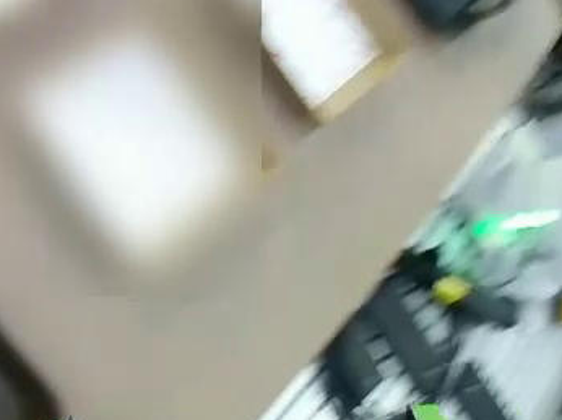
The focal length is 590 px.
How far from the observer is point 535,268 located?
0.822m

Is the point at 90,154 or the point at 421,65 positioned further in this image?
the point at 421,65

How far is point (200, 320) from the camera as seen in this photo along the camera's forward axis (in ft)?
1.308

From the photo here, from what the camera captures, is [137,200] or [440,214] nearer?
[137,200]

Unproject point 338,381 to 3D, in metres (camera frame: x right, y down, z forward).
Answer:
(0.064, 0.187, 0.621)

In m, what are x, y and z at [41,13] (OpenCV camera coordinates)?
(-0.165, -0.139, 0.371)

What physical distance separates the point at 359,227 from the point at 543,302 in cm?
54.6

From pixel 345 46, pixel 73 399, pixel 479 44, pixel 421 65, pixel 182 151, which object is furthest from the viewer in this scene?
pixel 479 44

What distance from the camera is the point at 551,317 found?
893mm

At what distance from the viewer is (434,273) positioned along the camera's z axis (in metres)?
0.705

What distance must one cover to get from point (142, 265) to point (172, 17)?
190 millimetres

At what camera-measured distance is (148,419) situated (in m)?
0.364

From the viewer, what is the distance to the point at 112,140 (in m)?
0.385

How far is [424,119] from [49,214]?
36.7 centimetres

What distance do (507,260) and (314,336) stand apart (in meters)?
0.465

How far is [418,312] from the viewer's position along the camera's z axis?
0.706m

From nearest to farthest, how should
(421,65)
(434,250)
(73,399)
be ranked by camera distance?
(73,399), (421,65), (434,250)

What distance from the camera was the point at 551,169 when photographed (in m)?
0.791

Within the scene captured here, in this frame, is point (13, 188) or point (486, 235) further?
point (486, 235)

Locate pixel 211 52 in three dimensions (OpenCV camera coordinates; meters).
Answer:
(-0.052, -0.122, 0.441)

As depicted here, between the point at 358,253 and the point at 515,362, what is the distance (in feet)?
1.593

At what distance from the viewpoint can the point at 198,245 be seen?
40.9cm

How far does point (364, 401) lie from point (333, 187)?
28.8 centimetres
